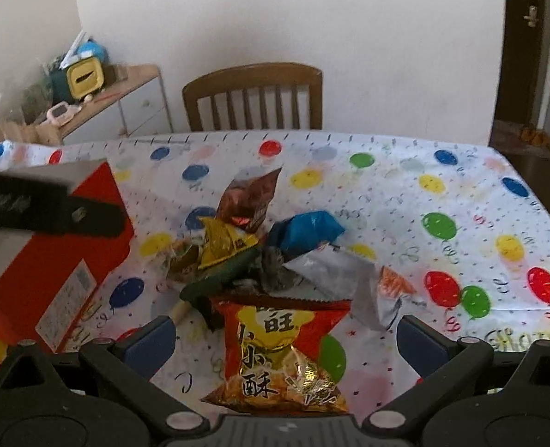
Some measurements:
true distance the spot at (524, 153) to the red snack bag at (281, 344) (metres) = 2.611
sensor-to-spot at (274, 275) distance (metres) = 0.309
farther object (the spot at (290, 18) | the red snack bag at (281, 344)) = spot at (290, 18)
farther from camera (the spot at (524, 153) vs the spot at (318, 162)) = spot at (524, 153)
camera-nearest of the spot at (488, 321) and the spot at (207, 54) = spot at (488, 321)
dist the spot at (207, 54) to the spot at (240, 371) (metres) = 1.186
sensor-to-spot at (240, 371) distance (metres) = 0.202
